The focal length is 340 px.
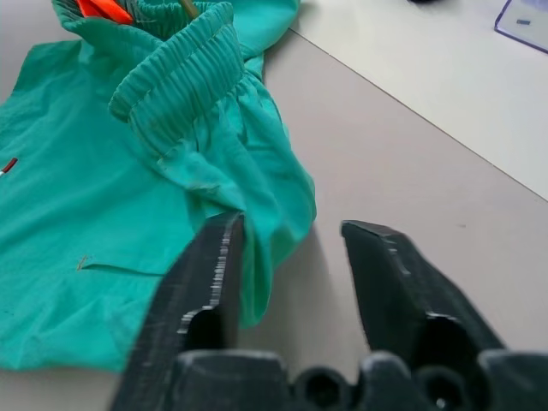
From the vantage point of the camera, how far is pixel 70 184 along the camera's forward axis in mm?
189

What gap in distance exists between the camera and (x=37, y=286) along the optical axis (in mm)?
150

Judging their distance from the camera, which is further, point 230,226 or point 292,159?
point 292,159

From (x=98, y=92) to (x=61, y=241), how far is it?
108mm

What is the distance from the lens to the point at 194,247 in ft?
0.23

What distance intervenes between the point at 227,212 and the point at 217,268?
2.7cm

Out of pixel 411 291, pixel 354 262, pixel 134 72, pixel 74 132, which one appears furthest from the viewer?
pixel 74 132

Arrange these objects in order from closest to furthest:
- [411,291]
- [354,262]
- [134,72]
[411,291] → [354,262] → [134,72]

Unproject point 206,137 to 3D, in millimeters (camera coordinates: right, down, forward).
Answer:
(-27, -29, 143)

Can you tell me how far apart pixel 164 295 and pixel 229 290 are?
0.01 m

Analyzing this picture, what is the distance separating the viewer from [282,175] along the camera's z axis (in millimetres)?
124

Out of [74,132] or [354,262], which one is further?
[74,132]

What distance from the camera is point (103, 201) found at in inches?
7.11

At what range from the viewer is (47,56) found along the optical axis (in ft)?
0.82

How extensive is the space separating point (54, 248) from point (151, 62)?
0.10m

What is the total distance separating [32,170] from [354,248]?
19.3 centimetres

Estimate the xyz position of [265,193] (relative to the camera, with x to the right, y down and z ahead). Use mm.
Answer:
(-2, -4, 113)

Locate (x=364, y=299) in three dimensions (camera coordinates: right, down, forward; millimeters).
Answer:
(23, 23, 83)

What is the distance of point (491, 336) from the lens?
0.06 m

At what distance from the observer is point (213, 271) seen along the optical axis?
2.55 inches

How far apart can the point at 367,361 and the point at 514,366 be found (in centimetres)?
2.3

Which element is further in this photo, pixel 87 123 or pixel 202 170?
pixel 87 123

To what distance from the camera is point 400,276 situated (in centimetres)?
6.7
